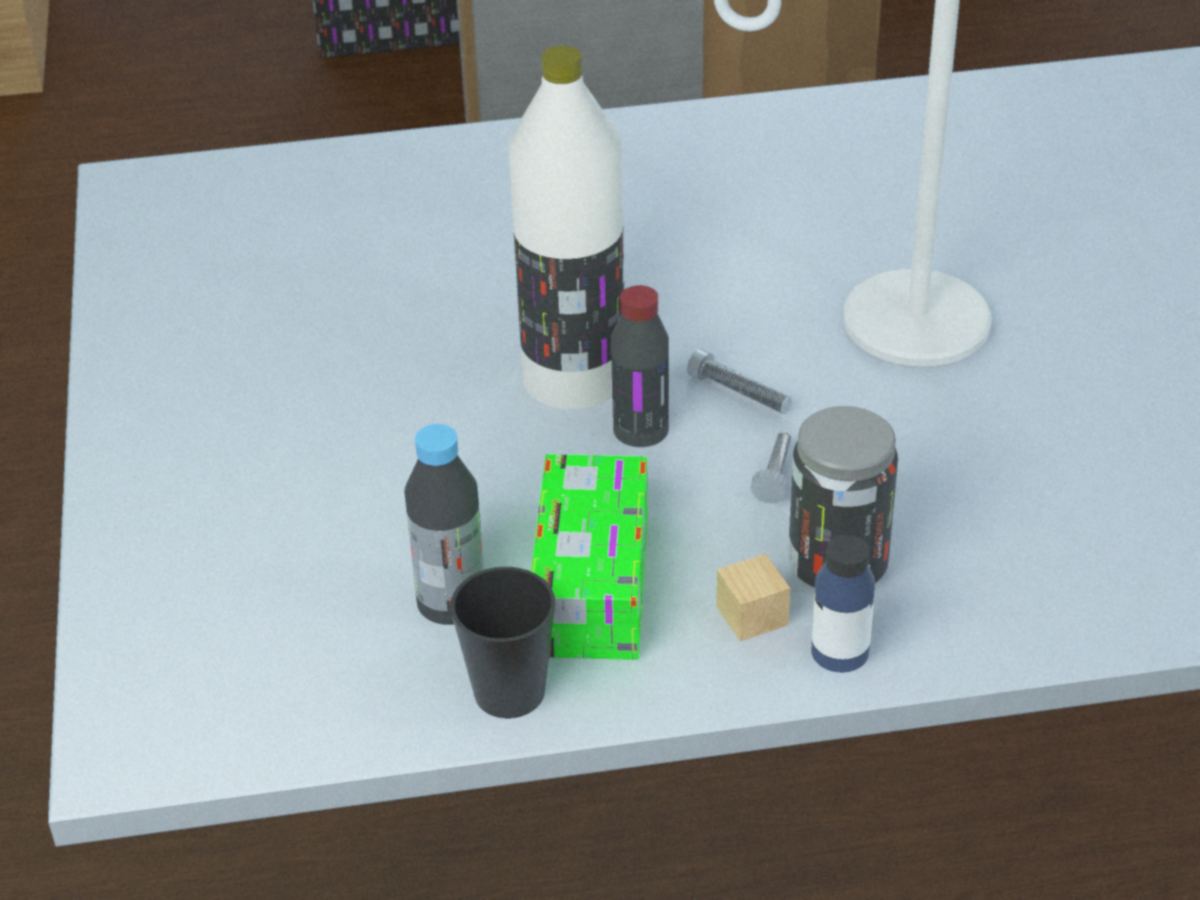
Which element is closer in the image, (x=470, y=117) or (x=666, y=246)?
(x=666, y=246)

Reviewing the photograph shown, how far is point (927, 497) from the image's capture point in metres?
1.682

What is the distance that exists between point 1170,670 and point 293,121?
253.6cm

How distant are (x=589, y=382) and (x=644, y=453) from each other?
0.079 metres

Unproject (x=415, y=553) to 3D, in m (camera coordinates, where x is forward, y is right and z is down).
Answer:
(1.554, -0.135, 0.076)

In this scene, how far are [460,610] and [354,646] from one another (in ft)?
0.400

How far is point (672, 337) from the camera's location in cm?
184.2

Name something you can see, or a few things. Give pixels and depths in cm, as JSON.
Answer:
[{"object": "block", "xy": [753, 597], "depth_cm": 154.7}]

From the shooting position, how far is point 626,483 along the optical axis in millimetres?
1608

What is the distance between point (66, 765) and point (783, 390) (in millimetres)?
662

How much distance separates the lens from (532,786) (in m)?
2.623

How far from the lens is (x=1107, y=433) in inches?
68.31

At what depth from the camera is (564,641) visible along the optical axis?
5.080ft

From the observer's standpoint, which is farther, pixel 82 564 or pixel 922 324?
pixel 922 324

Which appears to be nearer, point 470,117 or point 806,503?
point 806,503

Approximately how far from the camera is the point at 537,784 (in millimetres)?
2625

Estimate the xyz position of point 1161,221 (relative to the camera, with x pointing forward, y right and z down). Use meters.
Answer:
(1.955, 0.516, -0.210)

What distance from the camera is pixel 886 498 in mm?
1550
